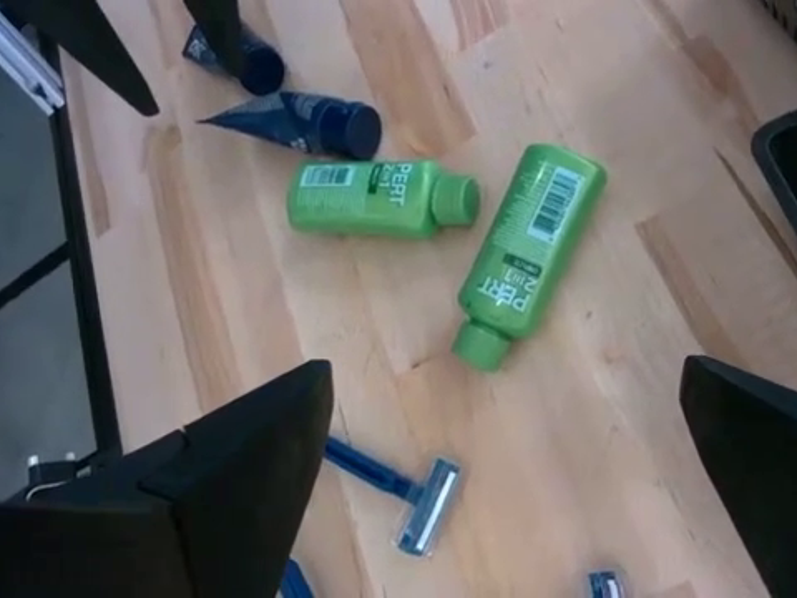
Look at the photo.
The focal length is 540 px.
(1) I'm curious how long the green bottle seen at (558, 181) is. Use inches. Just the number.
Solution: 3.9
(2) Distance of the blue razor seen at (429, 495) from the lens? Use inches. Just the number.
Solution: 9.1
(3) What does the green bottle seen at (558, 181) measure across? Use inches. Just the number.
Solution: 1.4
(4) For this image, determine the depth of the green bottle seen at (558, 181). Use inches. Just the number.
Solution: 8.8
